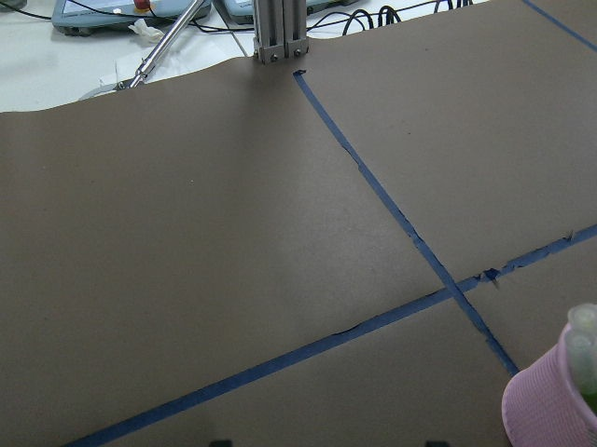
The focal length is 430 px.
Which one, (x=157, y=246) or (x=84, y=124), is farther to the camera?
(x=84, y=124)

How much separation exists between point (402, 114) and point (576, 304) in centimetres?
27.0

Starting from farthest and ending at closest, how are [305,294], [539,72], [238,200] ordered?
[539,72]
[238,200]
[305,294]

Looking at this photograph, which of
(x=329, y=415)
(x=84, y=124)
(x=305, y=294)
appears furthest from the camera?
(x=84, y=124)

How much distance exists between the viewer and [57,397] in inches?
12.68

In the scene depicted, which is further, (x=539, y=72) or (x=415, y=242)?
(x=539, y=72)

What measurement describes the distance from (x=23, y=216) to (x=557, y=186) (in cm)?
53.3

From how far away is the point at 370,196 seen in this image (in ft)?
1.427

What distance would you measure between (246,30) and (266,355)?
67.2cm

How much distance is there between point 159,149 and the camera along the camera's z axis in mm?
481

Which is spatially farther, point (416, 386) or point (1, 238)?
point (1, 238)

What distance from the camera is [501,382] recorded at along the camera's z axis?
322mm

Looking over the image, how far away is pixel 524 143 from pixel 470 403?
300 mm

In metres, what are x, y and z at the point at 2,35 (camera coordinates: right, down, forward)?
(-0.562, -0.361, 0.815)

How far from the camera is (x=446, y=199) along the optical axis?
0.430 metres

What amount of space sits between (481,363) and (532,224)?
0.155 metres

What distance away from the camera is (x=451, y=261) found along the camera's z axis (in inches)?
15.24

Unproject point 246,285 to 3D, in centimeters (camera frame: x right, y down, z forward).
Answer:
(-4.5, 5.2, 37.6)

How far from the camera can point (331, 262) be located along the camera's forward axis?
389 mm

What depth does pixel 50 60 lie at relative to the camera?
30.00 inches

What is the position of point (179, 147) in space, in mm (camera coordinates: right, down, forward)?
(-133, -87, 482)

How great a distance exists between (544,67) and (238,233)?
1.503 ft

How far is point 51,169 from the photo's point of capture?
465 mm
